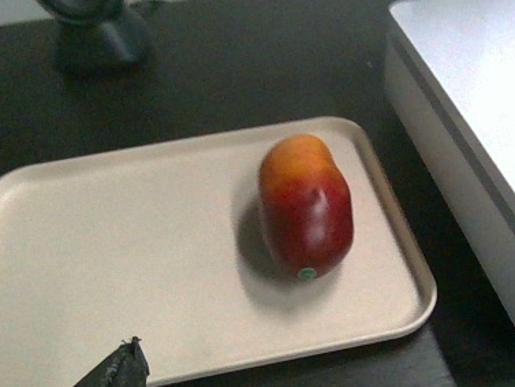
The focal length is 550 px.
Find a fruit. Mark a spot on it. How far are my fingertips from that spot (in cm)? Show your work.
Where the fingertips would meet: at (367, 365), depth ≈ 10.0 cm
Fruit: at (308, 226), depth ≈ 32.5 cm
Forward = object depth - fingertip depth = 32.5 - 10.0 = 22.5 cm
Right of the fingertips ≈ -1.6 cm
Down from the fingertips ≈ -3.2 cm
Distance = sqrt(forward^2 + right^2 + down^2) = sqrt(22.5^2 + (-1.6)^2 + (-3.2)^2) = 22.8 cm
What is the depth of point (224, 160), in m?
0.446
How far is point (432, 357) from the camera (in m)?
0.316
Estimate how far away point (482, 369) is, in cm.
30.8
